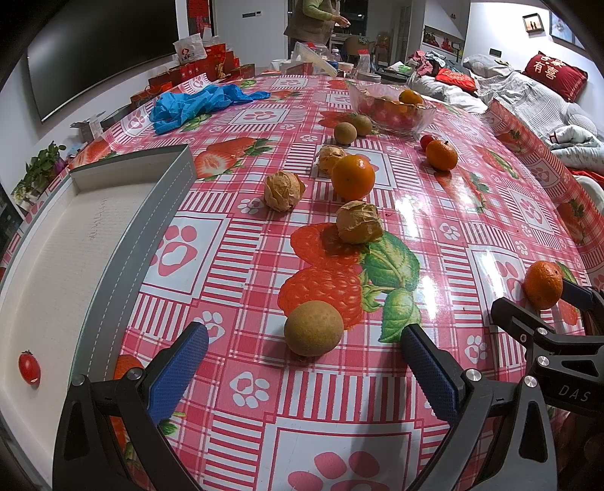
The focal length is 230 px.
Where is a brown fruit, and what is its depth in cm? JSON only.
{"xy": [313, 329], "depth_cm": 9.6}
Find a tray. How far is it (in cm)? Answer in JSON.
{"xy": [125, 242], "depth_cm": 10.7}
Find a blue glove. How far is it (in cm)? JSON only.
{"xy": [196, 104], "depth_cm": 28.4}
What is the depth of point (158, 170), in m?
0.182
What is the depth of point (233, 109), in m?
0.319
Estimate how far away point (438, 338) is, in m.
0.111
